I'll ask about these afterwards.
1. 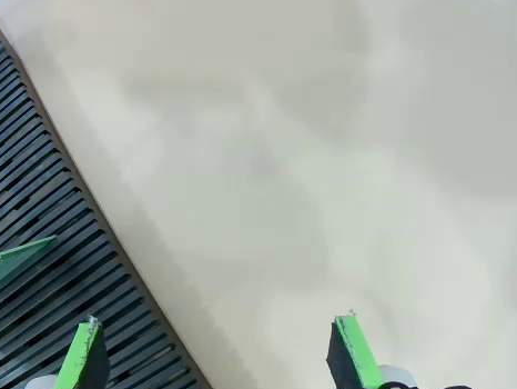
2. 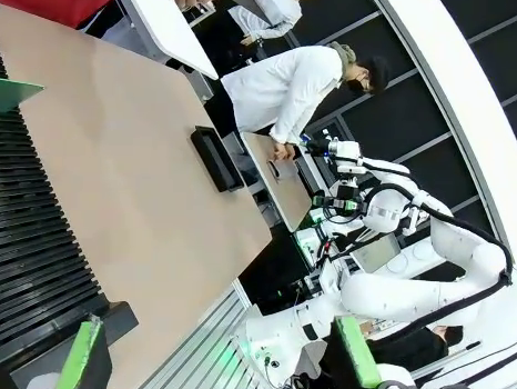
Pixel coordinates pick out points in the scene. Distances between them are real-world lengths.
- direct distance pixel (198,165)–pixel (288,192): 153.6 centimeters
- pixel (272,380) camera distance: 99.5 centimeters
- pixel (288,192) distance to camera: 244.7 centimeters
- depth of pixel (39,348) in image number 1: 21.0 centimeters
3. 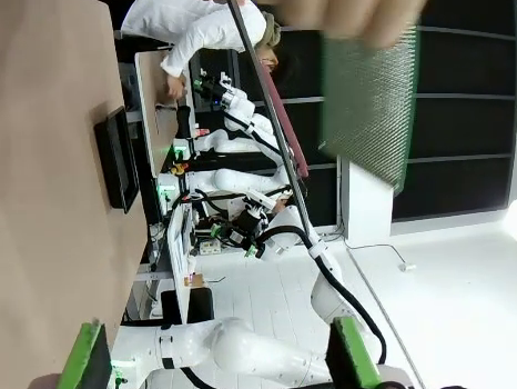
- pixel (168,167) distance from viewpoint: 226.1 centimeters
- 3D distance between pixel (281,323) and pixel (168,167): 250.9 centimeters
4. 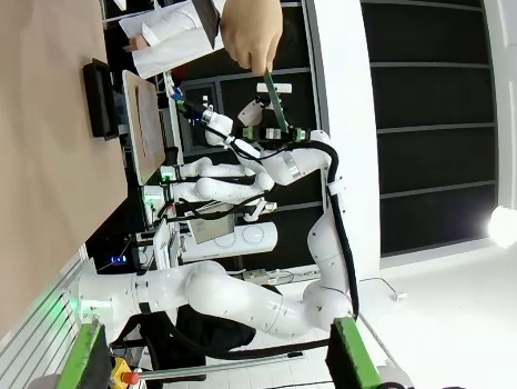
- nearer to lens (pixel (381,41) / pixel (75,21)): pixel (75,21)
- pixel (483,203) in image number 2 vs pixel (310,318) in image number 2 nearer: pixel (310,318) in image number 2
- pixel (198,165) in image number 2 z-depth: 94.6 centimeters
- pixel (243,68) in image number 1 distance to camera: 26.6 centimeters
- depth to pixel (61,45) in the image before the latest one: 52.3 centimeters
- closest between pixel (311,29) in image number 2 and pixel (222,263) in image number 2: pixel (222,263) in image number 2
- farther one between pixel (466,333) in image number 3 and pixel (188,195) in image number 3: pixel (466,333) in image number 3
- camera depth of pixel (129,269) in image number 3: 79.0 centimeters
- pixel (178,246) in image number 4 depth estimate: 289.6 centimeters
